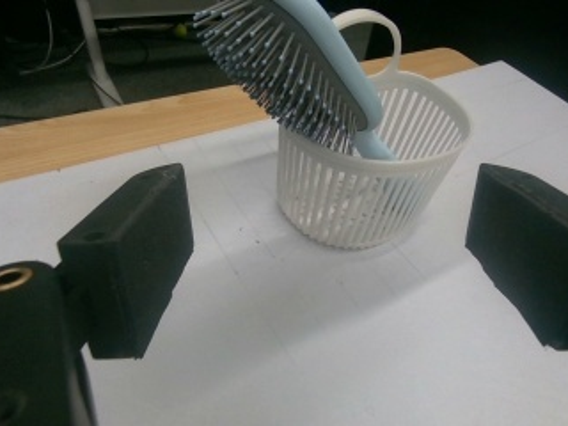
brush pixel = column 299, row 57
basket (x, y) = column 378, row 174
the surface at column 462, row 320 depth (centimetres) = 26.5
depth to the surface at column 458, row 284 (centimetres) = 28.6
